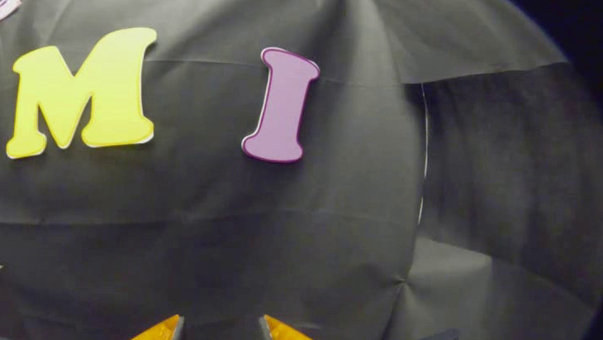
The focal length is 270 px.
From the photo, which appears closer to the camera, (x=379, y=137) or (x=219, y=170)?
(x=219, y=170)

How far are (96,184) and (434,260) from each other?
682 mm

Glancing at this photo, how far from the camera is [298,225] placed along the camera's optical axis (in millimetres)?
457

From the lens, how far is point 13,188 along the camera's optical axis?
270 millimetres

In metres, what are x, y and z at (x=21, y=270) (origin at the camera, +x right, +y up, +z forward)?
(-0.542, -0.202, 0.260)

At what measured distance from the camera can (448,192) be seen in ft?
1.702

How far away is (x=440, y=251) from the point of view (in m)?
0.501

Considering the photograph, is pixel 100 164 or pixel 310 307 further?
pixel 310 307

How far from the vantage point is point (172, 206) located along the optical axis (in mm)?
385

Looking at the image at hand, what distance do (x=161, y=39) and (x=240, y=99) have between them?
0.193m

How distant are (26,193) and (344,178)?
59.6 centimetres

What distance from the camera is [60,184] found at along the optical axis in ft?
1.023

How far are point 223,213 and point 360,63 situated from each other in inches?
17.29

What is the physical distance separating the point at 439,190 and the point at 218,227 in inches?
18.52

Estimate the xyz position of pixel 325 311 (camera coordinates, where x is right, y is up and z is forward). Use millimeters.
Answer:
(68, -321, 473)

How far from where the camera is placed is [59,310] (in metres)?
0.287

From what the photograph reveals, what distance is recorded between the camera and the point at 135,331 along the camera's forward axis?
13.69 inches

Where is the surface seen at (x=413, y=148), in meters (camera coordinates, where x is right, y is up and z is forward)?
(0.246, 0.063, 0.541)

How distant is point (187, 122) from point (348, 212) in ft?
1.088

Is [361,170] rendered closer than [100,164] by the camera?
No

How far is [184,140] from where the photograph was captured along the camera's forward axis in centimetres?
38.9
